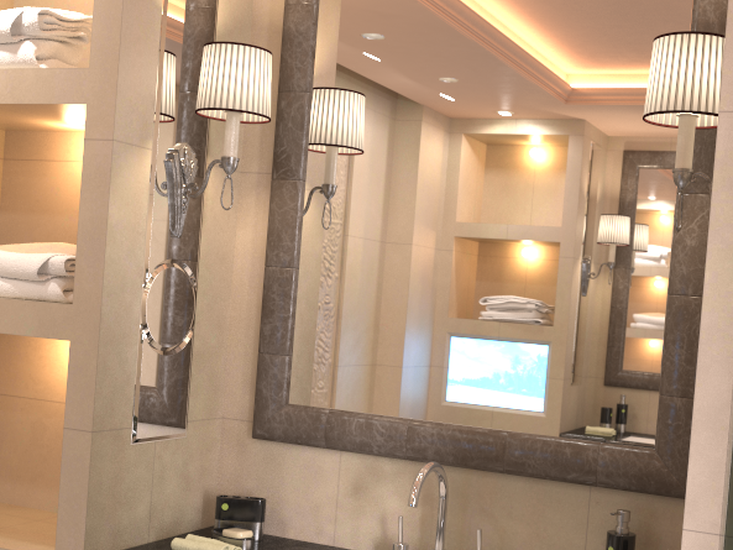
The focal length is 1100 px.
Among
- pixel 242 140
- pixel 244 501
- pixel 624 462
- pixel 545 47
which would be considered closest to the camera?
pixel 624 462

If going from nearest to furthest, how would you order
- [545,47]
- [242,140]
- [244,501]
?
[545,47] → [244,501] → [242,140]

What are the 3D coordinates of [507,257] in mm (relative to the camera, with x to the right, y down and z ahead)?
(327, -40, 2530)

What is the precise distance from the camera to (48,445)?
117 inches

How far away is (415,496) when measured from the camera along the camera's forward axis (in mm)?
2351

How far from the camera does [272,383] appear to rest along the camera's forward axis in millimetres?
2772

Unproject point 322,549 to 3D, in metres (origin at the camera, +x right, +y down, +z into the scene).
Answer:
(-0.11, 0.67, 2.67)

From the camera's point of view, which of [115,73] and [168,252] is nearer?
[115,73]

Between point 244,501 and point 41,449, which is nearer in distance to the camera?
point 244,501

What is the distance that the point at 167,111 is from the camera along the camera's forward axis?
8.55ft

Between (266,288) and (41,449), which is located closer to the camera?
(266,288)

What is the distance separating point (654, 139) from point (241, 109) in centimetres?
92

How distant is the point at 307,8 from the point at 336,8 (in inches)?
3.0

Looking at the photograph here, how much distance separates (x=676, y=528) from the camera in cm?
234

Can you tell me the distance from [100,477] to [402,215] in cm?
92

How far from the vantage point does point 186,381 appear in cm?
272

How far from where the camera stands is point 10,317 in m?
2.56

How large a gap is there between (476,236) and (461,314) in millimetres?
186

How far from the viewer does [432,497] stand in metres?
2.60

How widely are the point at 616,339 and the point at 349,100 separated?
0.89 meters

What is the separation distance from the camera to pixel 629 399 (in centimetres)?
238

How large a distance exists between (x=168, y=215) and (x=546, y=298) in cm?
91

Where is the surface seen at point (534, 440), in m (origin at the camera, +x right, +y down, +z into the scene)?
(0.38, 0.38, 2.46)
